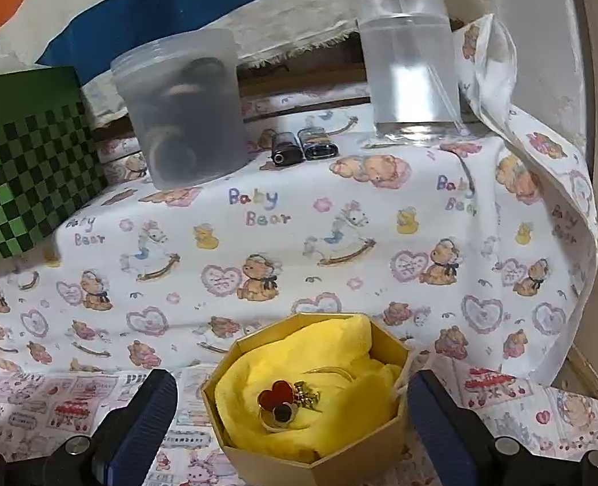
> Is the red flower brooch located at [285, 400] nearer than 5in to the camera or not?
no
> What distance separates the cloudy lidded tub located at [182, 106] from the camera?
Somewhere near 21.2cm.
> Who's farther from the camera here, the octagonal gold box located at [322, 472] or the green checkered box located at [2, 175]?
It's the green checkered box.
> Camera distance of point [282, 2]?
Approximately 22.3cm.
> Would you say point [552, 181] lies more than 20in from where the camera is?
no
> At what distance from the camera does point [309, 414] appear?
Roughly 19.5cm.
